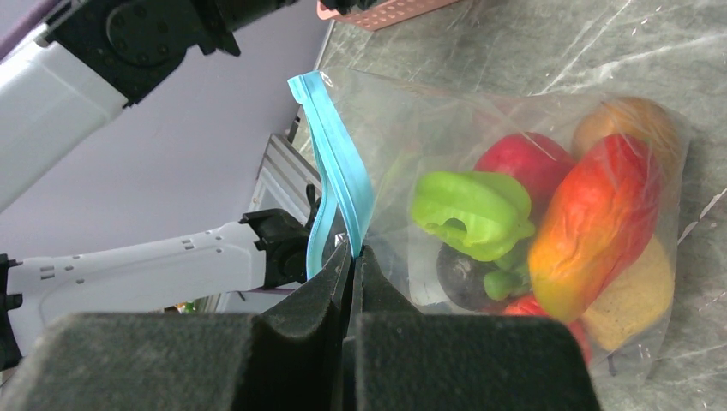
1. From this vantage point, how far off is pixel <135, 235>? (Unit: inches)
25in.
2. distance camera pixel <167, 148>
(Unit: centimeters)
59cm.
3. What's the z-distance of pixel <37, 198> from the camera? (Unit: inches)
21in.
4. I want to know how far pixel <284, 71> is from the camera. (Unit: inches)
25in.
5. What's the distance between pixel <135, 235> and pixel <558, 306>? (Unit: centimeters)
67cm.
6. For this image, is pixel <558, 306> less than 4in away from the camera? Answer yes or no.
No.
